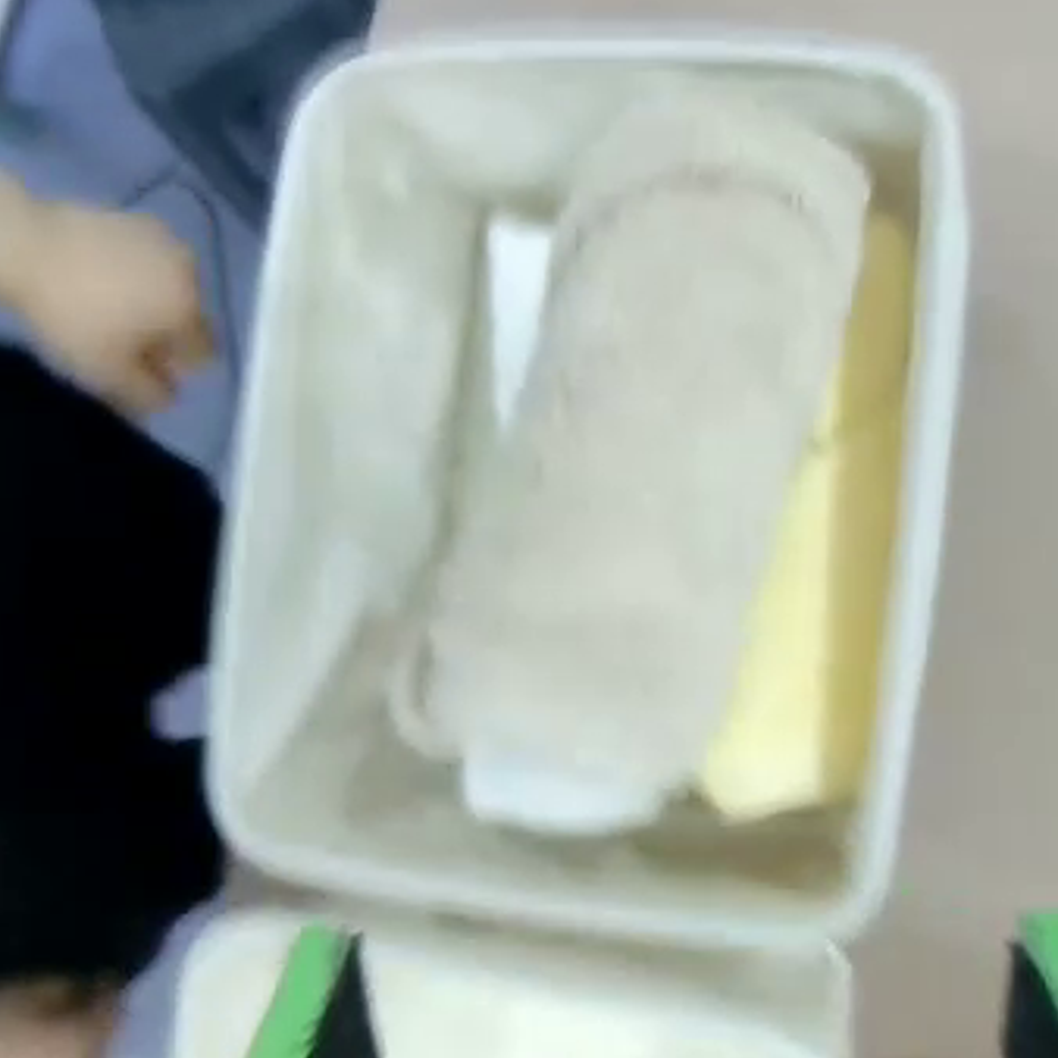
> Suppose two copies of the yellow towel at column 790, row 746 slid sideways at the same speed in opposite directions. Which way, left or right, is the one that exits the photo last going?
left
> Turn this picture through a full turn: is the yellow towel at column 790, row 746 then on the right or left of it?
right
